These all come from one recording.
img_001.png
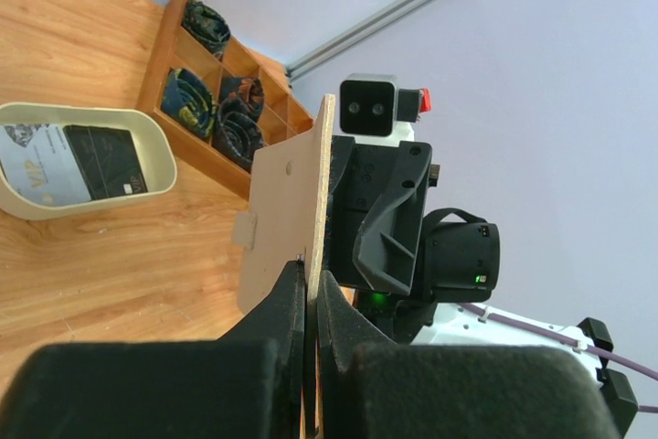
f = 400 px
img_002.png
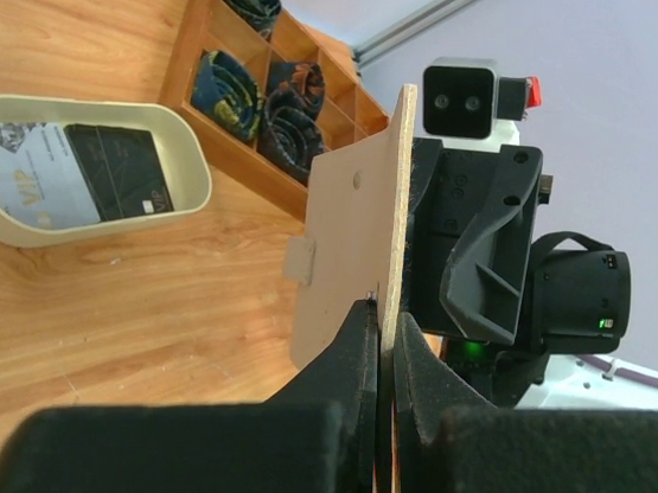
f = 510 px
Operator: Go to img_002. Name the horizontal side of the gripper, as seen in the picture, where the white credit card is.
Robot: Left.
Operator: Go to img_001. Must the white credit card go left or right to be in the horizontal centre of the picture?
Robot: Right.
